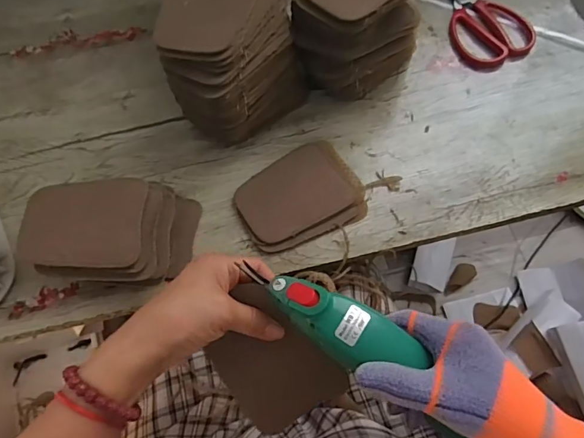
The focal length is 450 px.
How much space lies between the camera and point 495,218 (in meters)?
0.481

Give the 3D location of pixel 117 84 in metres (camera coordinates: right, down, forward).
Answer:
(-0.222, -0.170, 0.574)

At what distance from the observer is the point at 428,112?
1.773 ft

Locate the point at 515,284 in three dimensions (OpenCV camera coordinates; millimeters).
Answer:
(508, 151, 1010)

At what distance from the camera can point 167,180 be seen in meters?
0.506

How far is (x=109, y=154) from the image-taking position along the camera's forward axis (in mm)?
528

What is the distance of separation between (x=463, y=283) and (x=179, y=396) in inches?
30.53

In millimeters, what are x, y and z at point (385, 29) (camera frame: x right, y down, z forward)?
(100, -201, 481)

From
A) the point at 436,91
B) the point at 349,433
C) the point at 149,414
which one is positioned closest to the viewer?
the point at 349,433

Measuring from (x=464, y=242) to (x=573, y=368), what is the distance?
33.8 centimetres

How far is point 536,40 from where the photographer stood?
1.927 ft

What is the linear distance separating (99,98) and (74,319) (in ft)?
0.917

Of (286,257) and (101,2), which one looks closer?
(286,257)

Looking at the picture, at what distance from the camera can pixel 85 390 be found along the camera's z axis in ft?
0.902

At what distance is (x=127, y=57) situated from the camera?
59.5 cm

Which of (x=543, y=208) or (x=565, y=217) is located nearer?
(x=543, y=208)

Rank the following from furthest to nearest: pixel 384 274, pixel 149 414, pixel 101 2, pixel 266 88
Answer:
1. pixel 384 274
2. pixel 101 2
3. pixel 266 88
4. pixel 149 414

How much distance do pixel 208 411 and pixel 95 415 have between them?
0.160 m

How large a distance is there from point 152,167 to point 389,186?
26.9 centimetres

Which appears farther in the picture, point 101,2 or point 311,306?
point 101,2

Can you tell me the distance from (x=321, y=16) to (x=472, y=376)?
0.360m

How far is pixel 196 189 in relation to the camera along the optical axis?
0.502 metres

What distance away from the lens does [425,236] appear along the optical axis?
47.0cm
